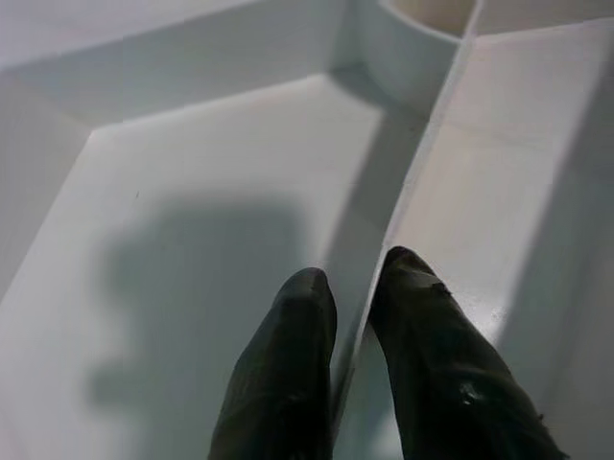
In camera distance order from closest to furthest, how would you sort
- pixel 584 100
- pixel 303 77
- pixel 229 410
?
pixel 229 410 → pixel 584 100 → pixel 303 77

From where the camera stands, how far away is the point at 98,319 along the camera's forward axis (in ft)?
0.466

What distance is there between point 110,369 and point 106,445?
23 mm

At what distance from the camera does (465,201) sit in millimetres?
114

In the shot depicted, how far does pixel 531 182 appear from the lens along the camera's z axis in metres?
0.113

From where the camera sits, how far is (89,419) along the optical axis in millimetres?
128

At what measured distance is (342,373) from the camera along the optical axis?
8.5 cm

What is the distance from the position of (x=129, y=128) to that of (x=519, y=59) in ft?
0.525

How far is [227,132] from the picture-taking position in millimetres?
157

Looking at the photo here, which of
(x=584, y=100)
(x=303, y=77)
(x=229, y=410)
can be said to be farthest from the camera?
(x=303, y=77)

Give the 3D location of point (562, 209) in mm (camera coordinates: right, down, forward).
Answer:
(71, -5, 108)

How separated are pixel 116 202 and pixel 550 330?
0.531 feet

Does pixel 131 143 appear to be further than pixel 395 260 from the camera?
Yes

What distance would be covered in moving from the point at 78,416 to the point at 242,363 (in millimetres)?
98

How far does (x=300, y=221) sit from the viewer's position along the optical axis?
131mm

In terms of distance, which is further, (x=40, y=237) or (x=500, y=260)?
(x=40, y=237)

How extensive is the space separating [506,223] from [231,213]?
0.294ft

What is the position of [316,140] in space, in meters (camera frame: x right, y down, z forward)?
(0.002, -0.032, 0.142)

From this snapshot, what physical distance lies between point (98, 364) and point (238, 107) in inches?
4.37

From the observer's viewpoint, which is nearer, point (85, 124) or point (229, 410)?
point (229, 410)

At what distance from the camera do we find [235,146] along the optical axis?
153mm

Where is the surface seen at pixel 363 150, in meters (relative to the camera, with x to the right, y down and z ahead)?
(0.018, -0.027, 0.135)

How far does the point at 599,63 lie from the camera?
0.118 metres
